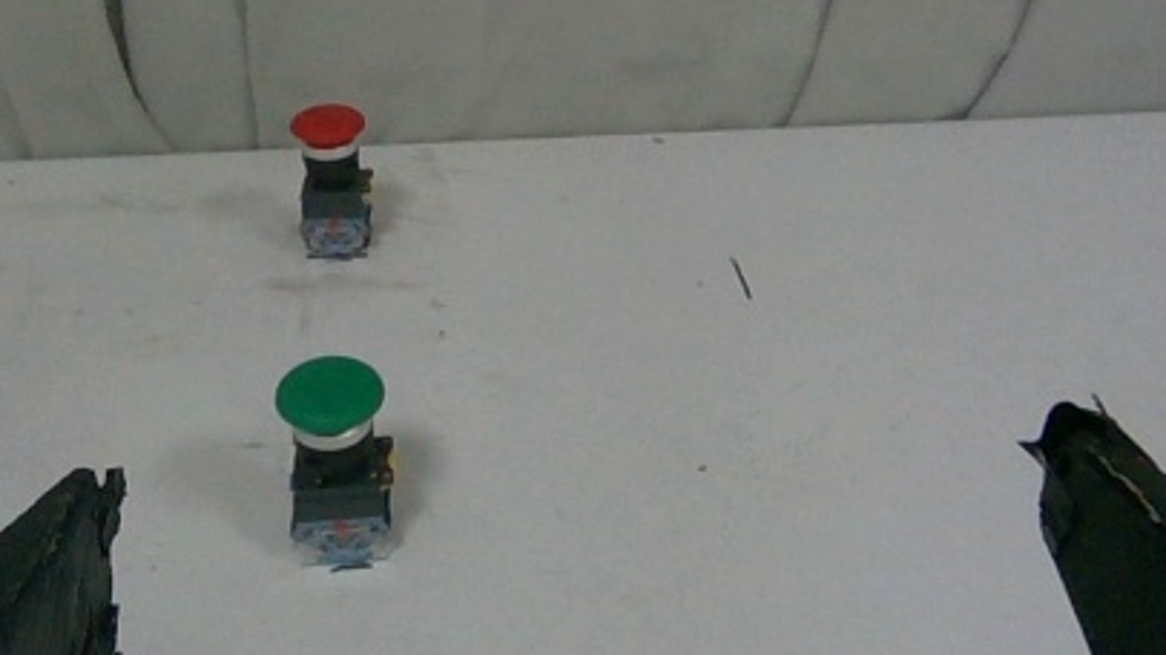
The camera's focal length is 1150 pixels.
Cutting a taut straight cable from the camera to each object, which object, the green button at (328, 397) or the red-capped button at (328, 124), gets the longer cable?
the red-capped button
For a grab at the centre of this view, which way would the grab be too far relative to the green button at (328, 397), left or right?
right
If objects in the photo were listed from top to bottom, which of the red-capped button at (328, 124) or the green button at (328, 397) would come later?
the green button
